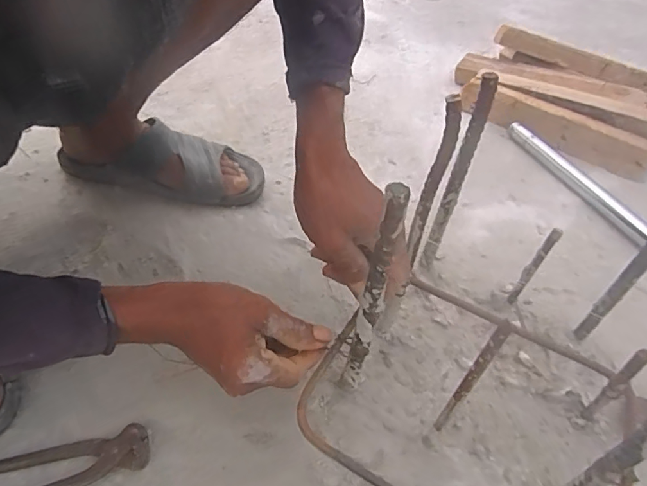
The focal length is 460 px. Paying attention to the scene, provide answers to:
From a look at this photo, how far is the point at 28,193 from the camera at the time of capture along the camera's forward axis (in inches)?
22.87

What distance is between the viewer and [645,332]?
0.57 meters

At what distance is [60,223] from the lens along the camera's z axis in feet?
1.83

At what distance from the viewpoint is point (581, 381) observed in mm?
486

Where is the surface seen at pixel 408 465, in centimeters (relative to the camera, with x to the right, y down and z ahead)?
(7.1, 19.0, 40.0)

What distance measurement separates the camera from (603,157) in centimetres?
83.4

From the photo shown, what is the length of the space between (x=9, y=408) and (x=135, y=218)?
0.27 metres

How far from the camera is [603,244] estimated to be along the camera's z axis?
0.66 meters

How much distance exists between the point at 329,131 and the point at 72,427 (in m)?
0.32

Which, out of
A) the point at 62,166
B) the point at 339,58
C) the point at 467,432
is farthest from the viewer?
the point at 62,166

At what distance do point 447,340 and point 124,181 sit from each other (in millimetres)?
441

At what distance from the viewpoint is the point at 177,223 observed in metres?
0.56

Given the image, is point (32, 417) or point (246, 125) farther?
point (246, 125)

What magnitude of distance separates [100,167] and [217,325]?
1.209 feet

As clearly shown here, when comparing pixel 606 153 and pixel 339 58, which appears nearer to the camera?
pixel 339 58

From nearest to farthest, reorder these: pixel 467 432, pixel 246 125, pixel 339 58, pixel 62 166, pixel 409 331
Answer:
pixel 339 58, pixel 467 432, pixel 409 331, pixel 62 166, pixel 246 125

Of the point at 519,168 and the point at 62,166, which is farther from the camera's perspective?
the point at 519,168

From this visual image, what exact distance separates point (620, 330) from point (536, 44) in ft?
1.93

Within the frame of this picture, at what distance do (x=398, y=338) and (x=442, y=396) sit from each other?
0.231ft

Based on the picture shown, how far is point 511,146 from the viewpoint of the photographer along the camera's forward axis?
81.0cm

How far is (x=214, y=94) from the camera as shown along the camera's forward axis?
820 mm

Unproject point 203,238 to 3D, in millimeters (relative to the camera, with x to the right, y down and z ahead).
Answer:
(-146, -6, 550)

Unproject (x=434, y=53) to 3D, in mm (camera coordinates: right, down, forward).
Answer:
(252, -439, 1101)
